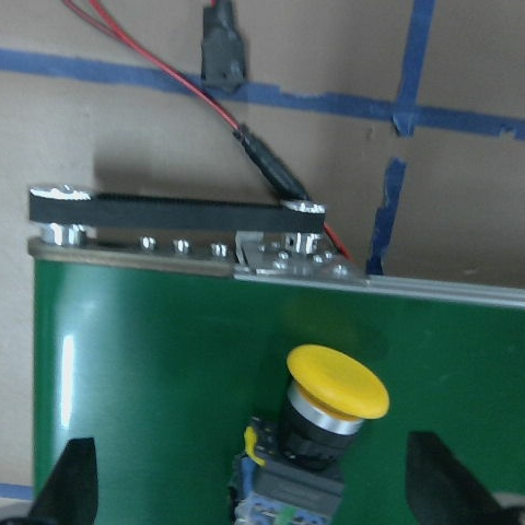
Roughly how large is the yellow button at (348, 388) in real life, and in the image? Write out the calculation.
Physical size ≈ 4.1 cm
Opposite edges: (287, 358), (387, 408)
Size in pixels = sqrt((387 - 287)^2 + (408 - 358)^2) = 112 px
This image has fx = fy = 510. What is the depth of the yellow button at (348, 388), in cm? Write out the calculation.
Distance from the camera = focal length * physical size / size in pixels = 510 * 4.1 / 112 = 18.7 cm
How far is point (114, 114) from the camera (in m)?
0.25
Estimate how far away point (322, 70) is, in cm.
24.8
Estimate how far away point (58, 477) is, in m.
0.12
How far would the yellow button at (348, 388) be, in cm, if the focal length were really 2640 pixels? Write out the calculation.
Distance from the camera = focal length * physical size / size in pixels = 2640 * 4.1 / 112 = 96.6 cm
